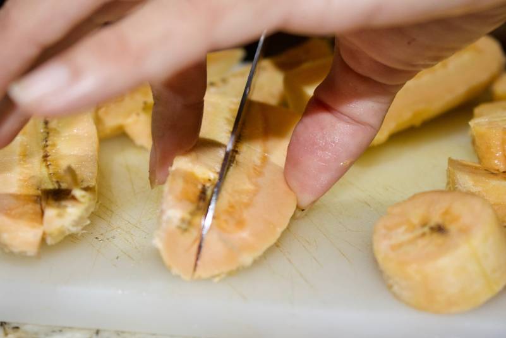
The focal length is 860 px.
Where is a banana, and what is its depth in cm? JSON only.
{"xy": [417, 90], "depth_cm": 36.5}
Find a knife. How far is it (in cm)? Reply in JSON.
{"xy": [227, 154], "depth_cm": 30.5}
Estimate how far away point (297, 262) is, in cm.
29.6
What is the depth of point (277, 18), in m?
0.245
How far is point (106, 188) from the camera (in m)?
0.334
